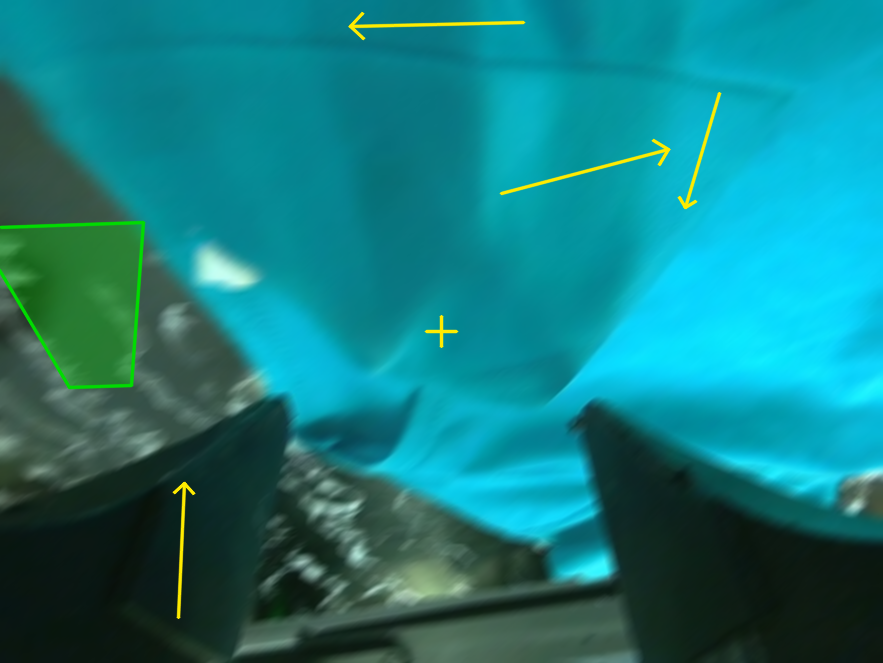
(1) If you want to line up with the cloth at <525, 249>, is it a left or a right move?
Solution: right
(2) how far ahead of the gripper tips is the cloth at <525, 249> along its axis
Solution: 0.043 m
